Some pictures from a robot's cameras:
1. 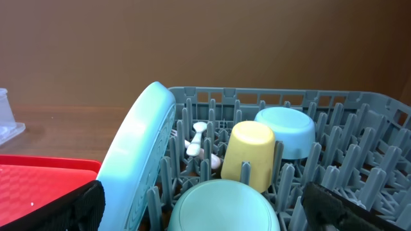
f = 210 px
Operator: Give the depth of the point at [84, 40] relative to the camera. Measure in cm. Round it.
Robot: 57 centimeters.
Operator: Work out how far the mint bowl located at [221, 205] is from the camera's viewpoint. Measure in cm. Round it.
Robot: 19 centimeters.
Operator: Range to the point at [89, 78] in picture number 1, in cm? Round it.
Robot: 61 centimeters.
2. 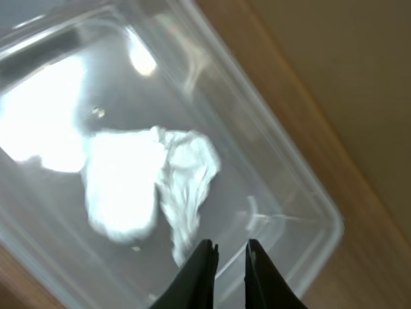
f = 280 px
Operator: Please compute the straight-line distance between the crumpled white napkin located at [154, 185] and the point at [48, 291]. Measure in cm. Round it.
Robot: 13 centimeters.
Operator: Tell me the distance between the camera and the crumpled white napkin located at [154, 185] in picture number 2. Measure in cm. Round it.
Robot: 28 centimeters.
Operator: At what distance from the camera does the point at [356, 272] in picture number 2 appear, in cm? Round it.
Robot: 36 centimeters.
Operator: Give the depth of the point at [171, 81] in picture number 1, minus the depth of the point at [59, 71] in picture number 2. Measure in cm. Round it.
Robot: 33 centimeters.
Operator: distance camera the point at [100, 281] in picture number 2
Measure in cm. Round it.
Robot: 26 centimeters.
